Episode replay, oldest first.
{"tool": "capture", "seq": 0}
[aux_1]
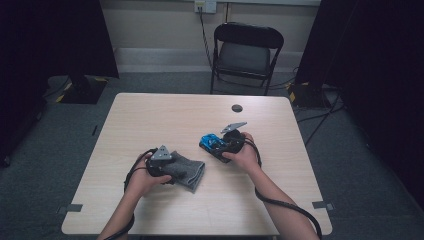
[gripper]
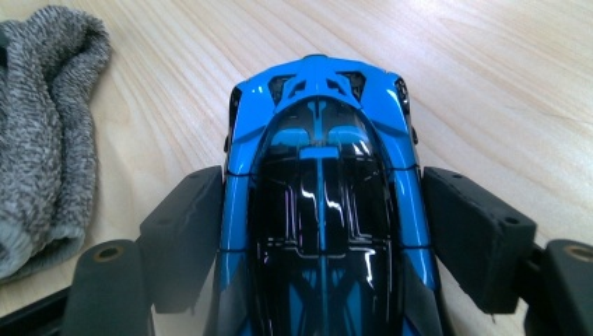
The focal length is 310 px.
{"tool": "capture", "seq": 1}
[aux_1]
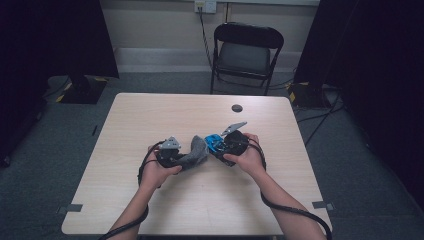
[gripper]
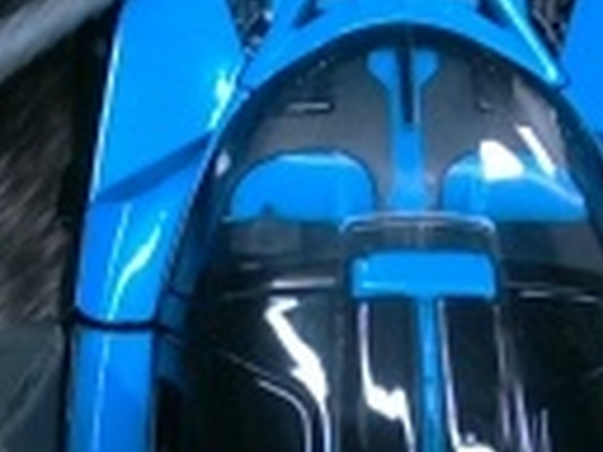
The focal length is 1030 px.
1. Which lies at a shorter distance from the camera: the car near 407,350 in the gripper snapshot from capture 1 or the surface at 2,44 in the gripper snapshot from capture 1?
The car near 407,350 in the gripper snapshot from capture 1
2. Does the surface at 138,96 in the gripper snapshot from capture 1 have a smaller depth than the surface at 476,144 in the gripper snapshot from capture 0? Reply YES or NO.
YES
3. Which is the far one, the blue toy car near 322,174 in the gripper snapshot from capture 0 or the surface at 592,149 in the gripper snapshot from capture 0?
The surface at 592,149 in the gripper snapshot from capture 0
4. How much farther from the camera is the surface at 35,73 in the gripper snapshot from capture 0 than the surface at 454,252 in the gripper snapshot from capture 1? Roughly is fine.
47 mm
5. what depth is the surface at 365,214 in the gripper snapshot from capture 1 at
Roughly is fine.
Approximately 85 mm
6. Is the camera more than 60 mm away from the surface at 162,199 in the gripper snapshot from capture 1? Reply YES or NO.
YES
